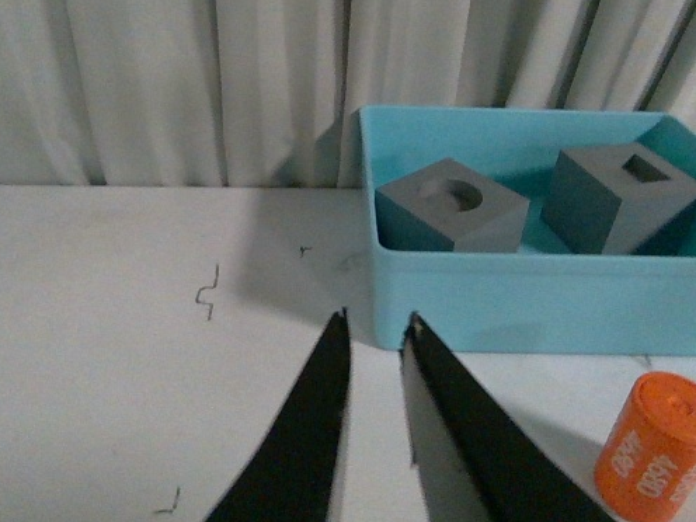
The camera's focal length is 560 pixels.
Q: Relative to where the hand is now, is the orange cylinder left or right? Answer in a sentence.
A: Horizontally, the orange cylinder is offset from the gripper to the right.
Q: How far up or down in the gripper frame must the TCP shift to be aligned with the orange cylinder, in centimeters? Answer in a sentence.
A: In the tool frame, the orange cylinder's up/down displacement from the approach line is 17.5 cm down.
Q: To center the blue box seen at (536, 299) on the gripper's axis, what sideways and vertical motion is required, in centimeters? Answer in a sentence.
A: The in-plane displacement from the gripper axis to the blue box seen at (536, 299) amounts to 14.8 cm to the right and 18.8 cm down.
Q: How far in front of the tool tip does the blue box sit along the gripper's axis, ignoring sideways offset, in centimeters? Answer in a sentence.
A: The fingertips would draw level with the blue box after a forward move of 22.7 cm.
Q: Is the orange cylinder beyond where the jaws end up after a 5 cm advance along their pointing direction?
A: yep
